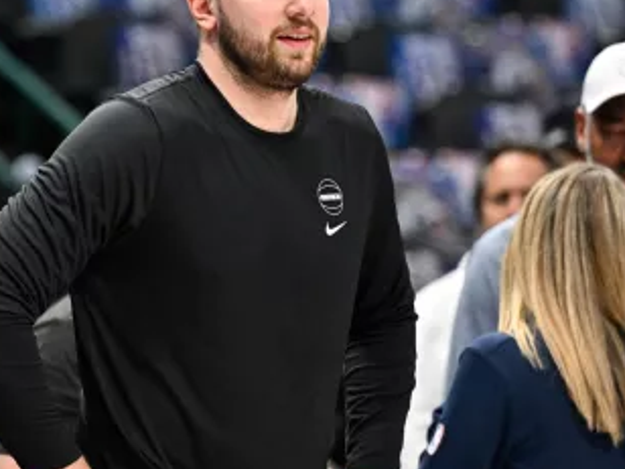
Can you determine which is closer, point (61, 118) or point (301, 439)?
point (301, 439)

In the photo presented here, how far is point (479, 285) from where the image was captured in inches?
288

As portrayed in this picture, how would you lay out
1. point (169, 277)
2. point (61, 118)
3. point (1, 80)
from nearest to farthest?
point (169, 277) < point (61, 118) < point (1, 80)

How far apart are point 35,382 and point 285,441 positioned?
0.39 metres

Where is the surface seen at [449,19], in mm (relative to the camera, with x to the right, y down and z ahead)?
(654, -1026, 20559)

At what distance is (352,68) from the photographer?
1923 cm

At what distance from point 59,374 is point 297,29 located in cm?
144

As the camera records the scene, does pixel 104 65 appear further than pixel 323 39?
Yes

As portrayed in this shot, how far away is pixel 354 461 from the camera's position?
560 cm

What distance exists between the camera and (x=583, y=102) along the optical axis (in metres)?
8.01

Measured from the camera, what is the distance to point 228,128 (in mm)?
5265

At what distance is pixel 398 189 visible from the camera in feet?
55.7

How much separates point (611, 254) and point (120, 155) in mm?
1412

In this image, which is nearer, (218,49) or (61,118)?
(218,49)

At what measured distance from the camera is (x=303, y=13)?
5.24 meters

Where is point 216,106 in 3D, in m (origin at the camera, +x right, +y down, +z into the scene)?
(-0.12, -0.16, 5.30)

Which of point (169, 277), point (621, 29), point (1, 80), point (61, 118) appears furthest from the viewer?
point (621, 29)

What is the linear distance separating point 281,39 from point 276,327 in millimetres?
350

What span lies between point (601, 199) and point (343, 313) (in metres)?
1.08

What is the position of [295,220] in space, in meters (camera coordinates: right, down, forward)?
(-0.02, -0.02, 5.26)

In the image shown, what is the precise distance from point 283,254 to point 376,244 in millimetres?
427

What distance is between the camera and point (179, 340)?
16.8 feet

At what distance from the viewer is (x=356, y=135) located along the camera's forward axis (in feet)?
18.2
